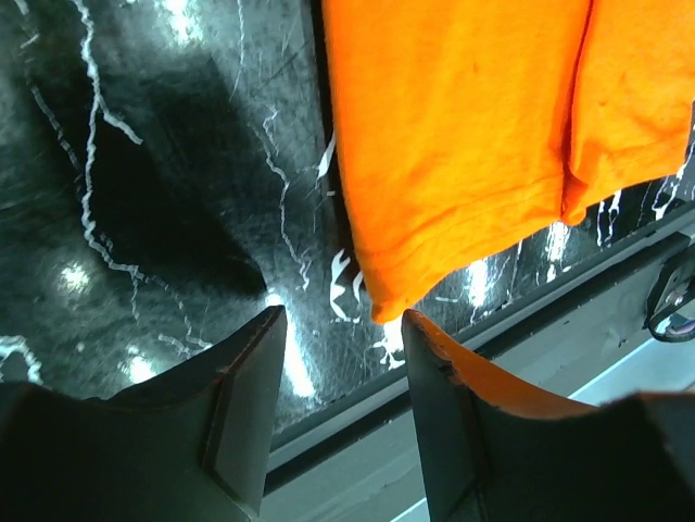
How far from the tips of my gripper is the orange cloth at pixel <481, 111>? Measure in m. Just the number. 0.091
